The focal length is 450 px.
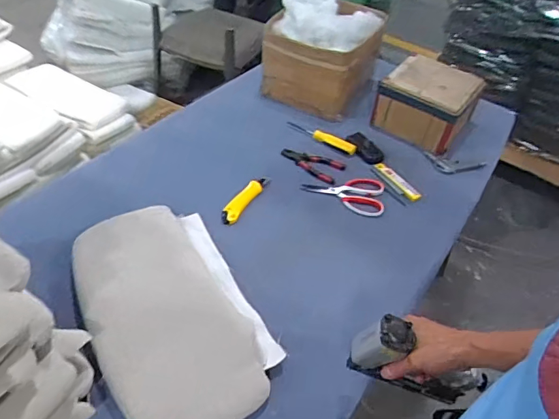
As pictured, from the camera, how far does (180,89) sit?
8.397 feet

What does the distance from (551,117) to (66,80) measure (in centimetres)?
205.2

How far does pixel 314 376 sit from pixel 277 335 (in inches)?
3.50

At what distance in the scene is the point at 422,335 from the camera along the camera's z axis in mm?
587

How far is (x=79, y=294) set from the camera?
729 mm

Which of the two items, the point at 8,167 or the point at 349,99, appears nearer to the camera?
the point at 349,99

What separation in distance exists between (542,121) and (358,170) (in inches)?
57.58

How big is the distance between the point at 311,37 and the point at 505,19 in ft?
4.093

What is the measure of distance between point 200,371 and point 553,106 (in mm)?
2034

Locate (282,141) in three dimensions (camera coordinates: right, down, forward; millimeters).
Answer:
(7, -168, 1128)

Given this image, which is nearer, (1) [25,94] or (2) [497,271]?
(1) [25,94]

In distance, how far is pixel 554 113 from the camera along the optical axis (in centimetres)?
204.5

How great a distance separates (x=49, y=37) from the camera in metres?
2.462

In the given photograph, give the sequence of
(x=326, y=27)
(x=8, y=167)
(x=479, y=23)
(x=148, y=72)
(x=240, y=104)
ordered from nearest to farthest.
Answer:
(x=326, y=27) < (x=240, y=104) < (x=8, y=167) < (x=479, y=23) < (x=148, y=72)

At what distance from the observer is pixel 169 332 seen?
27.90 inches

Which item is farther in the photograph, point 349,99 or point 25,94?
point 25,94

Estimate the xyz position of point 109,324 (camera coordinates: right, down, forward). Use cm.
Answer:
(-26.0, 17.6, 69.3)

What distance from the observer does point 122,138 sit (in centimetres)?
169.7

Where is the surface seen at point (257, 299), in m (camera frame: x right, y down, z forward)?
(-0.039, 0.160, 0.807)

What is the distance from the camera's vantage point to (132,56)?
2.361 meters

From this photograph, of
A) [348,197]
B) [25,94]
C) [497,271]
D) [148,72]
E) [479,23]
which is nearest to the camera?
[348,197]

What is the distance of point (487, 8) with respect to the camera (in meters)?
1.943

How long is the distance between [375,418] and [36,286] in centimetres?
96.3
